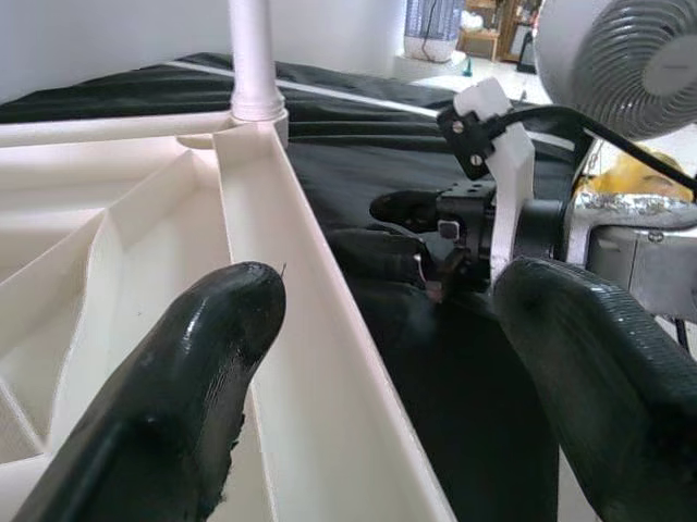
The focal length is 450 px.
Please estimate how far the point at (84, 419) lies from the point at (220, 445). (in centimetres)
2.0 centimetres
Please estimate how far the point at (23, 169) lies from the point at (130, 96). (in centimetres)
28.7 centimetres
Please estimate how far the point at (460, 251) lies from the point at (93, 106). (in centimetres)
46.0 centimetres
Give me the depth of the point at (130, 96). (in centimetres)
53.2 centimetres
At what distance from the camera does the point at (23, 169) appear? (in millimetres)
287 millimetres
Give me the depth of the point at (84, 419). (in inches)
2.3 inches
